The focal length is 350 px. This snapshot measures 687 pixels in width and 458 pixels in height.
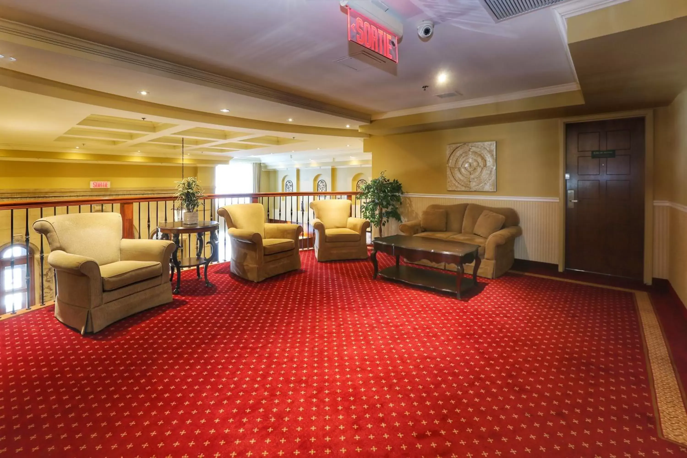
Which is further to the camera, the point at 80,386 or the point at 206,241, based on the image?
the point at 206,241

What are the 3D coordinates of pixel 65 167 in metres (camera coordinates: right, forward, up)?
(-8.50, 10.80, 1.87)

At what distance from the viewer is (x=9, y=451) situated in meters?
1.76

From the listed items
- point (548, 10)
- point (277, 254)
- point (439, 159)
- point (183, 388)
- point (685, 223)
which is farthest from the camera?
point (439, 159)

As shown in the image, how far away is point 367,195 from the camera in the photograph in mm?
7129

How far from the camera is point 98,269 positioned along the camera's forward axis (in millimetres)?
3055

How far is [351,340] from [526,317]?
6.06 ft

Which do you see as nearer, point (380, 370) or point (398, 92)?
point (380, 370)

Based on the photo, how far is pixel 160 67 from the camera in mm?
3752

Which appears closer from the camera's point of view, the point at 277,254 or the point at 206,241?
the point at 277,254

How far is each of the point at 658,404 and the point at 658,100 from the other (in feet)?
12.4

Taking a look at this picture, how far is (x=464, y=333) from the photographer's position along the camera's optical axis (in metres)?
3.17

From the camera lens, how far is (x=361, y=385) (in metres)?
2.35

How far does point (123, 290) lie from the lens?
331cm

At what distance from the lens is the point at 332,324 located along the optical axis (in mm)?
3369

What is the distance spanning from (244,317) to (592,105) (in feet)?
16.2

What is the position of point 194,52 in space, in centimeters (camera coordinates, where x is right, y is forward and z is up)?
(-153, 362, 182)

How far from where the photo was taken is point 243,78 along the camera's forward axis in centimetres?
449

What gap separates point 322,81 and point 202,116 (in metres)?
2.42

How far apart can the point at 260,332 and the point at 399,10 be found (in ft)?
9.66

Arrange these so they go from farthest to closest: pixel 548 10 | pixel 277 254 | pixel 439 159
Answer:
pixel 439 159 > pixel 277 254 > pixel 548 10

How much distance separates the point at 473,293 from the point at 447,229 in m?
2.02

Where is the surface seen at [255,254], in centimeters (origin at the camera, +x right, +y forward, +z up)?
(-116, 464, -33)
